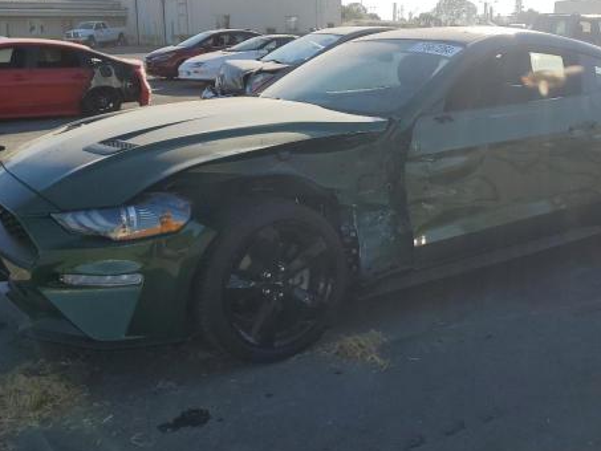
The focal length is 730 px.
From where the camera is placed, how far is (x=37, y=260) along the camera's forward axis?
3.22 m

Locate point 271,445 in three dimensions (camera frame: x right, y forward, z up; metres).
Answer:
(-0.12, 2.99, -0.88)

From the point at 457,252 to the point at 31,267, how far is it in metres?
2.27

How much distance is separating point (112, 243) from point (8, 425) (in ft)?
2.79

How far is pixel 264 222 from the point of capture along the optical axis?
134 inches

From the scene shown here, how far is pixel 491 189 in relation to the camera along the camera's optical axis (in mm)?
4226

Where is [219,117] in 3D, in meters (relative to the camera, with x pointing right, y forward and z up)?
(-0.44, 3.99, 0.59)

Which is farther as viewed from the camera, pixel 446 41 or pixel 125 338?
pixel 446 41

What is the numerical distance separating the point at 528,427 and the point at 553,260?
227 cm

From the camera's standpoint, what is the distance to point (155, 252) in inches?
127

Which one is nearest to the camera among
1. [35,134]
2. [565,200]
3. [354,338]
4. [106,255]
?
[106,255]

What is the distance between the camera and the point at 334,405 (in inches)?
129

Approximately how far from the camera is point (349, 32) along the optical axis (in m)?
12.3

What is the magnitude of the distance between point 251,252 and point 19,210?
1.05 meters

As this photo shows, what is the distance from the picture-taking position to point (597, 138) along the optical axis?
15.4 ft

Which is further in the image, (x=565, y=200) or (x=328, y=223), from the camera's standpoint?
(x=565, y=200)

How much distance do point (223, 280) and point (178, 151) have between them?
24.8 inches

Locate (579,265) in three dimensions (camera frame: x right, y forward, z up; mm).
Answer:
(1927, 4987, -281)

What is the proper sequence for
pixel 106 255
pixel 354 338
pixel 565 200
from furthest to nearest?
pixel 565 200 > pixel 354 338 > pixel 106 255

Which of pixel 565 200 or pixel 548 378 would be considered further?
pixel 565 200

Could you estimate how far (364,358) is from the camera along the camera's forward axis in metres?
3.68

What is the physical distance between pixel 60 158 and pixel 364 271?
1.62 metres

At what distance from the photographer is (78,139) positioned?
3.89 m
